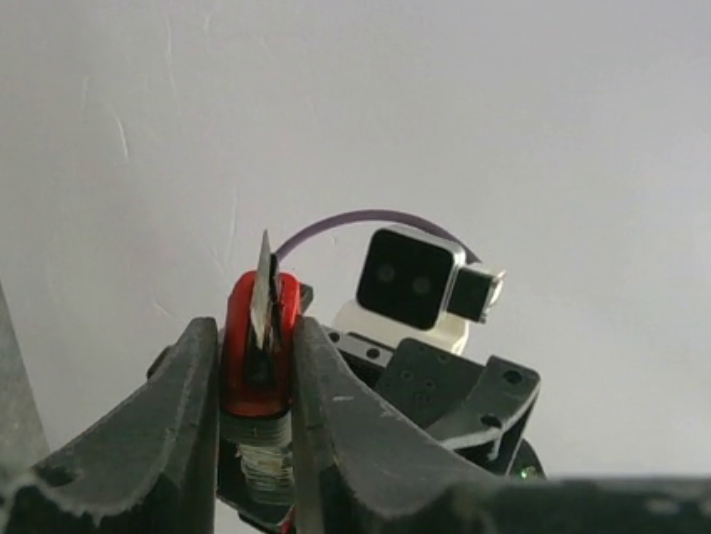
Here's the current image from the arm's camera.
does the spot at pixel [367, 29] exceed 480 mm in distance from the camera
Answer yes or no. Yes.
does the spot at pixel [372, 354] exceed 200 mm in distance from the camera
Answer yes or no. Yes.
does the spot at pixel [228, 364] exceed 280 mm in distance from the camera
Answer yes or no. No.
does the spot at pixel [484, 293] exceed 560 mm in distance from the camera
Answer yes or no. No.
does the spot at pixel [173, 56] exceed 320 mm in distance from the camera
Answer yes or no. Yes.
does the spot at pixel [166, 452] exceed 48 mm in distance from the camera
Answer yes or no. Yes.
